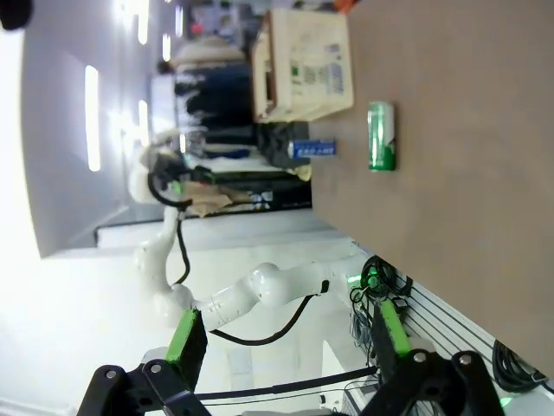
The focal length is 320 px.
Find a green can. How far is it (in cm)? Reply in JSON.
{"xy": [382, 135], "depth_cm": 56.5}
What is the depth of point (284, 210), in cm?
189.1
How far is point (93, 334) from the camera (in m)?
1.60
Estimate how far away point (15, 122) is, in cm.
132.1
